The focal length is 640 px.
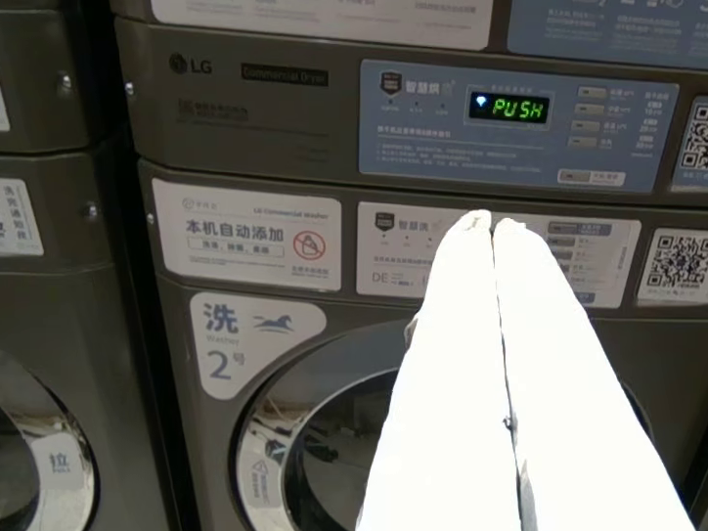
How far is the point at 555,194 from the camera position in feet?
1.972

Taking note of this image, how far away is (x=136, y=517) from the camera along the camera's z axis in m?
0.942

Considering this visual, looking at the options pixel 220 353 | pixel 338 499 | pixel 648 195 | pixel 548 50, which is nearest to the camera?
pixel 548 50

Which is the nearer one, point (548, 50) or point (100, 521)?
point (548, 50)

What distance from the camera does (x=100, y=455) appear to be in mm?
878

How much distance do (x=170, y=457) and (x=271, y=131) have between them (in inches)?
20.90

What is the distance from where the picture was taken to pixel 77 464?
881 mm

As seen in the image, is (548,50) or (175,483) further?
(175,483)

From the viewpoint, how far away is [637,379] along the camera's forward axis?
71.2 cm

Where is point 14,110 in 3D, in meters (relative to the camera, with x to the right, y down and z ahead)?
(-0.312, -0.144, 0.644)

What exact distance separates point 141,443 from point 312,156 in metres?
0.489

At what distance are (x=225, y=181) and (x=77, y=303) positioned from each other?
248mm

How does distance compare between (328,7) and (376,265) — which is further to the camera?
(376,265)

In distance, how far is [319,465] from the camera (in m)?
0.841

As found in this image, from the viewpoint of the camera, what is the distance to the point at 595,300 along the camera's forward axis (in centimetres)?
65.8

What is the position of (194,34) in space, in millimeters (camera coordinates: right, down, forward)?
(-133, -195, 573)

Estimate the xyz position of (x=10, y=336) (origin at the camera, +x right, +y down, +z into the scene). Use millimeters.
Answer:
(-386, 82, 783)

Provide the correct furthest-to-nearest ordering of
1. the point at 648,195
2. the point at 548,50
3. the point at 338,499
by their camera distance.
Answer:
the point at 338,499 → the point at 648,195 → the point at 548,50

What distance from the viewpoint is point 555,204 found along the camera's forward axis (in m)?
0.606

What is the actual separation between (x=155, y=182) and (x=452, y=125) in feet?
0.965

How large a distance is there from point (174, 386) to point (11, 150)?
0.352m

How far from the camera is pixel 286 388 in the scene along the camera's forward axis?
0.772 m

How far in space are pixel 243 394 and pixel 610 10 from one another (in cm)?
56.2
